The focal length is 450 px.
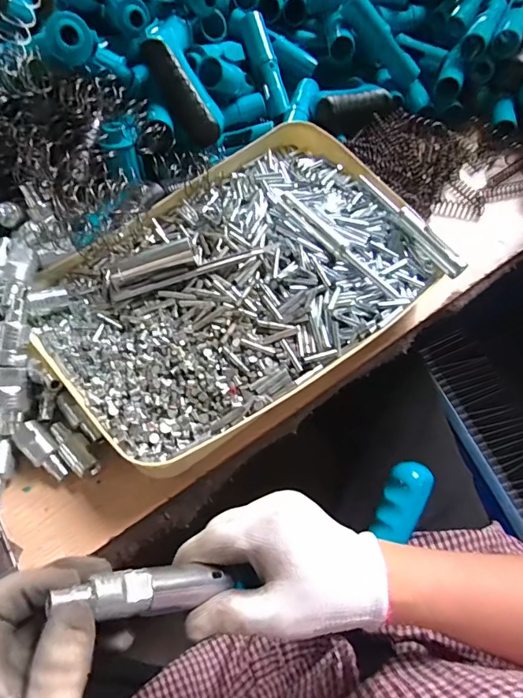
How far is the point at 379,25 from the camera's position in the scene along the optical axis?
0.541 metres

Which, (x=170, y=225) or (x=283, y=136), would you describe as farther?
(x=283, y=136)

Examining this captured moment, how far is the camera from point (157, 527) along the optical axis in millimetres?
340

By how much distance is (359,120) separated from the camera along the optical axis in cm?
54.5

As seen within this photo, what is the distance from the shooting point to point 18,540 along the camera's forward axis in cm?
32.3

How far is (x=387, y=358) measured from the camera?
42.6 cm

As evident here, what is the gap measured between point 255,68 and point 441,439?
0.510 m

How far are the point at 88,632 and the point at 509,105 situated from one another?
2.319 ft

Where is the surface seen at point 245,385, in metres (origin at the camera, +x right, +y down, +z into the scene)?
(-0.012, 0.027, 0.331)

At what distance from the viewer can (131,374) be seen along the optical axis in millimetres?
338

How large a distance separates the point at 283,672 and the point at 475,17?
32.31 inches

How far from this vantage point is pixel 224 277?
14.50 inches

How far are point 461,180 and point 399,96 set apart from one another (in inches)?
5.94

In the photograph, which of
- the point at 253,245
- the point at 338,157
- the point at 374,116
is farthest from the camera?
the point at 374,116

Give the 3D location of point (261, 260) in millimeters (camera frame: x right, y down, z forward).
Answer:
(0, -74, 372)

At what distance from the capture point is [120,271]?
35.8 cm

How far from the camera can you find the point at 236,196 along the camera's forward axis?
424 millimetres

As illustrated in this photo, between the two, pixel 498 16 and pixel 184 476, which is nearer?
pixel 184 476

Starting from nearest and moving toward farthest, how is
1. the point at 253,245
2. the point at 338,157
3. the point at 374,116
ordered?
the point at 253,245
the point at 338,157
the point at 374,116

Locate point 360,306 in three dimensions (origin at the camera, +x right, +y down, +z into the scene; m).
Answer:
(0.080, -0.035, 0.363)

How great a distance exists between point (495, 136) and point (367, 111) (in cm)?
16.5

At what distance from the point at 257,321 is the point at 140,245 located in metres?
0.134
